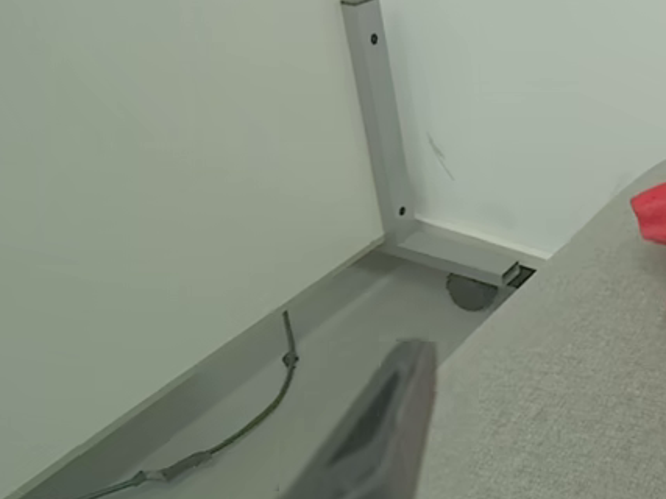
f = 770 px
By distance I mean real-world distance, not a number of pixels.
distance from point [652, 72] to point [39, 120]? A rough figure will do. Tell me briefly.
The distance is about 53 centimeters.
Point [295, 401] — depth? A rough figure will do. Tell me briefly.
The depth is 97 centimeters.
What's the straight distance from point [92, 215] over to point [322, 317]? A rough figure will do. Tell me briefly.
They're about 41 centimeters apart.
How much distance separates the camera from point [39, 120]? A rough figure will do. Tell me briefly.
Maybe 70 centimeters.
